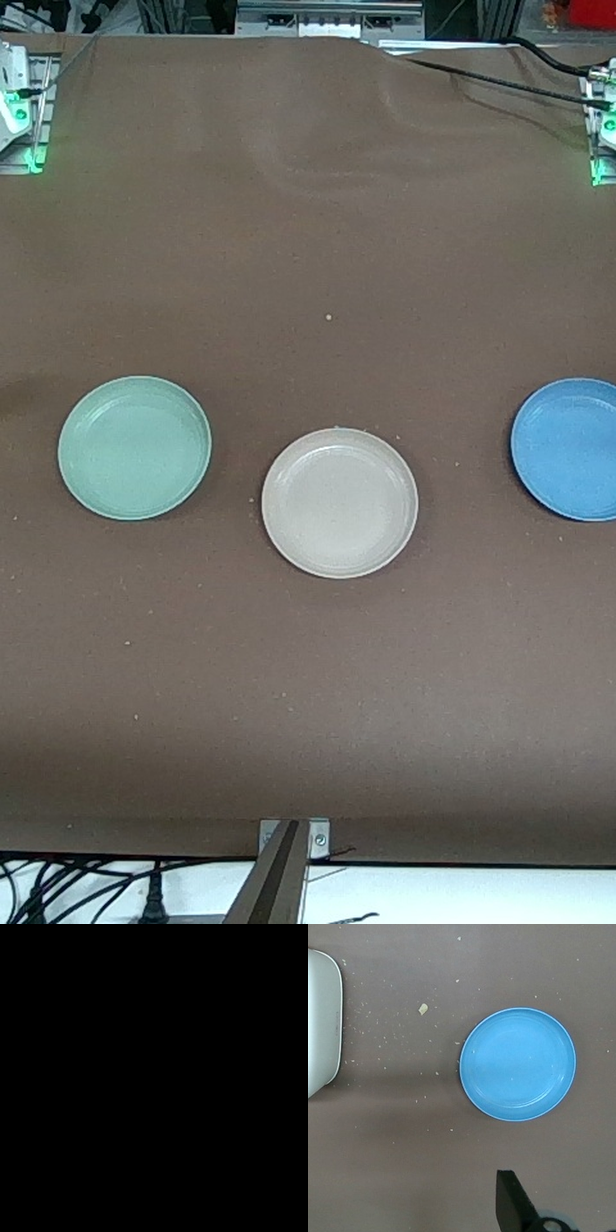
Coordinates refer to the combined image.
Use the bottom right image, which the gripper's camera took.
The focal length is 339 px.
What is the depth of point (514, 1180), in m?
0.14
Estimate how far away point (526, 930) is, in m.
0.56
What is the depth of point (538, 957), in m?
0.57
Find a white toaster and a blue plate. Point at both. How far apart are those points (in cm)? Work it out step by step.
White toaster: pixel (317, 1003), depth ≈ 44.8 cm
Blue plate: pixel (517, 1064), depth ≈ 59.1 cm
Difference in the image plane ≈ 32.0 cm
Depth difference = 59.1 - 44.8 = 14.3 cm
Distance = √(difference in the image plane² + depth difference²) = √(32.0² + 14.3²) = 35.0 cm
